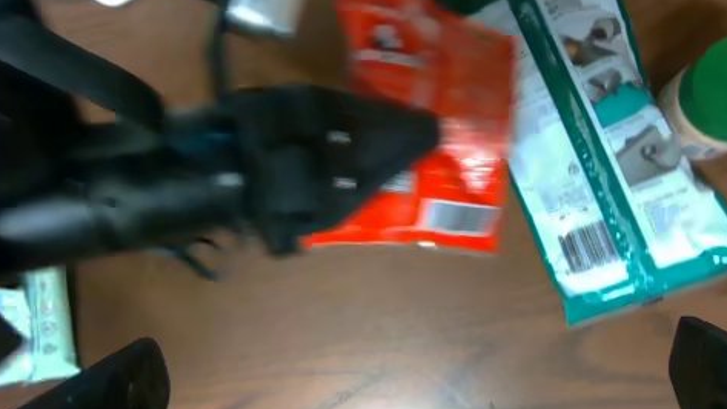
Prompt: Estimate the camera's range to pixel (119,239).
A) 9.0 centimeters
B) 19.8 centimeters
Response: B

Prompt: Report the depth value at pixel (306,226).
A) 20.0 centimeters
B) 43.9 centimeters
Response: A

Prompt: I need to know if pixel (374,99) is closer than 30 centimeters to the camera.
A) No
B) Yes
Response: B

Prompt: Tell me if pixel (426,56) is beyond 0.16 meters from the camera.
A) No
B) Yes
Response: B

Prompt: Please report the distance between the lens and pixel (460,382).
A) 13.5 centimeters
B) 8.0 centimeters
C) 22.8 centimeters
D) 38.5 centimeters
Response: D

